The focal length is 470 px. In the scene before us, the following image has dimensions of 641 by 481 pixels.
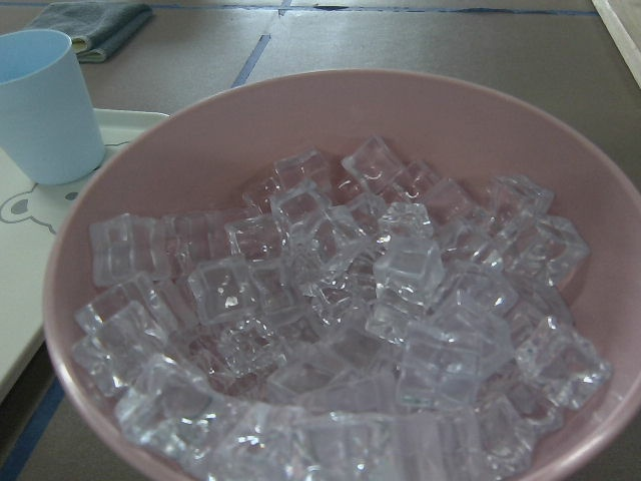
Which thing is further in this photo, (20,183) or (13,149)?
(20,183)

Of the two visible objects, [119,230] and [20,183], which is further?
[20,183]

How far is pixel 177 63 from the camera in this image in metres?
0.460

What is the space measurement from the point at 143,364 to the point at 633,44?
0.465 metres

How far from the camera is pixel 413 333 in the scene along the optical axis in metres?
0.166

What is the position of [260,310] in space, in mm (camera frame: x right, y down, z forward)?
(-26, 29, 200)

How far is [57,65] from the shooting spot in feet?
0.947

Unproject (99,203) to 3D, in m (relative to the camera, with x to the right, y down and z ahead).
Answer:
(-0.087, -0.016, 0.184)

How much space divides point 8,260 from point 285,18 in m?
0.381

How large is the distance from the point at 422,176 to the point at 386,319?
0.082 meters

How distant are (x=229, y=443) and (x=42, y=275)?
232 millimetres

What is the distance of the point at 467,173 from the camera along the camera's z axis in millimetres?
228

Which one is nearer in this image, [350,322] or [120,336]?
[120,336]

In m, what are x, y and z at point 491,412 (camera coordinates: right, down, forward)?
(0.042, 0.042, 0.115)

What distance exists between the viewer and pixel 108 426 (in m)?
0.117

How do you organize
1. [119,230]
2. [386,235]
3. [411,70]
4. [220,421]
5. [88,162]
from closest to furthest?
[220,421] → [119,230] → [386,235] → [88,162] → [411,70]

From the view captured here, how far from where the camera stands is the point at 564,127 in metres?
0.196

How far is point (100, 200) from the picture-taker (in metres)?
0.185

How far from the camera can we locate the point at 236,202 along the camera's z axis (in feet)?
0.790

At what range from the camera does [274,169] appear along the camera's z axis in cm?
24.3

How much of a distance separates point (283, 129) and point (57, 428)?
17.9 centimetres

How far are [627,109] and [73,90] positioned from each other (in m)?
0.404

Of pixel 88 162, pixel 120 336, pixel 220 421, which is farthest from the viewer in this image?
pixel 88 162
